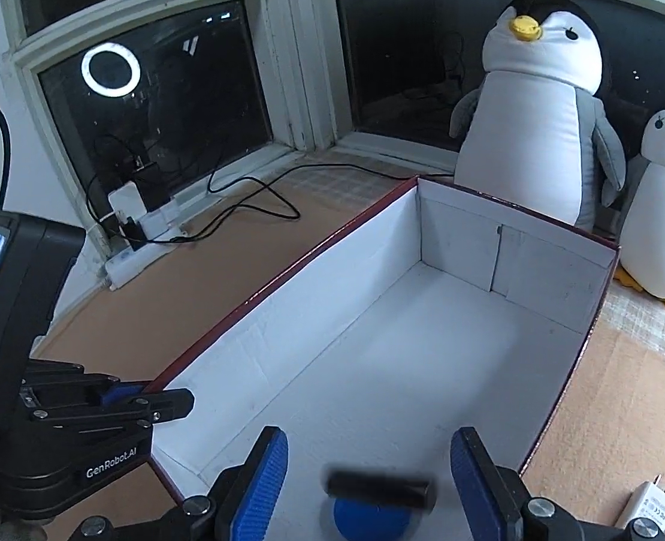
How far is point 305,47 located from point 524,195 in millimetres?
462

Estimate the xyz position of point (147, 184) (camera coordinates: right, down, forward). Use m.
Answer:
(-0.269, -0.135, 0.485)

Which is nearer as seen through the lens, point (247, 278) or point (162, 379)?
point (162, 379)

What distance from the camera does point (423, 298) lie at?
1.129 feet

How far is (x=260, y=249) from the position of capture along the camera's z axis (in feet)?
1.502

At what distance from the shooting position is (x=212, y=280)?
0.428m

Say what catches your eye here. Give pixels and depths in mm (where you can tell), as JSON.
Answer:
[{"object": "round blue lid", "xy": [369, 523], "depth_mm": 186}, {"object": "white charger plug", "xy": [651, 507], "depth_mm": 135}, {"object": "black cylinder", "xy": [381, 485]}, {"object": "large open box", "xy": [462, 305], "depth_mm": 329}]

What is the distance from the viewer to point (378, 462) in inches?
9.07

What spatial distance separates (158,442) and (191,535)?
0.570 ft

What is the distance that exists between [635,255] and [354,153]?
0.485 metres

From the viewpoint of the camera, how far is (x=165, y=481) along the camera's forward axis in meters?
0.151

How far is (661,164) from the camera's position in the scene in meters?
0.243

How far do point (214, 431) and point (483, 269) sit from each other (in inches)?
10.77

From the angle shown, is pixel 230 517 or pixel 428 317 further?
pixel 428 317

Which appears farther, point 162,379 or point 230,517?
point 162,379

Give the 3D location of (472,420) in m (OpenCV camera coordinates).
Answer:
(0.103, 0.108, 0.242)

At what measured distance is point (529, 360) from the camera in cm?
27.0

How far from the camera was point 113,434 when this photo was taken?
13.1cm
